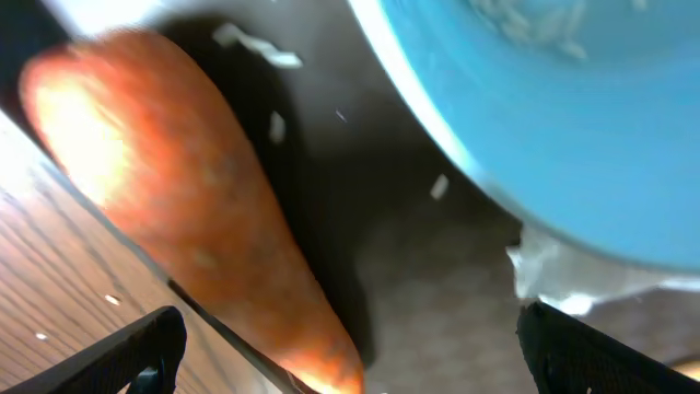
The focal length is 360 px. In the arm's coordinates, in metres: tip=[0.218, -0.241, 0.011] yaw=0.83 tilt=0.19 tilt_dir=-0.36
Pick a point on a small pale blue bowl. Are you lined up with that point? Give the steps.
Small pale blue bowl: pixel (569, 109)
Going straight down, the gripper lands at: (345, 270)
Offset right in the picture ≈ 0.039 m
Offset up in the picture ≈ 0.059 m
Picture right, in the arm's axes = (cos(yaw), sin(yaw)) = (cos(0.83), sin(0.83)) = (0.675, 0.738)
Picture up, in the arm's axes = (-sin(yaw), cos(yaw)) = (-0.738, 0.675)
Move = offset right × picture right + offset up × picture up = 0.039 × (0.675, 0.738) + 0.059 × (-0.738, 0.675) = (-0.017, 0.069) m
Target = tip + move = (0.218, -0.241) + (-0.017, 0.069) = (0.201, -0.172) m
Distance to move = √((-0.017)² + 0.069²) = 0.071 m
Lined up (within 0.02 m)? 0.071 ≥ 0.02, so no
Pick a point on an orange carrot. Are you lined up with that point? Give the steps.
Orange carrot: pixel (186, 208)
Going straight down, the gripper lands at: (345, 270)
Offset right in the picture ≈ -0.029 m
Offset up in the picture ≈ 0.045 m
Picture right, in the arm's axes = (cos(yaw), sin(yaw)) = (cos(0.83), sin(0.83)) = (0.675, 0.738)
Picture up, in the arm's axes = (-sin(yaw), cos(yaw)) = (-0.738, 0.675)
Move = offset right × picture right + offset up × picture up = -0.029 × (0.675, 0.738) + 0.045 × (-0.738, 0.675) = (-0.053, 0.009) m
Target = tip + move = (0.218, -0.241) + (-0.053, 0.009) = (0.165, -0.232) m
Distance to move = √((-0.053)² + 0.009²) = 0.054 m
Lined up (within 0.02 m)? 0.054 ≥ 0.02, so no
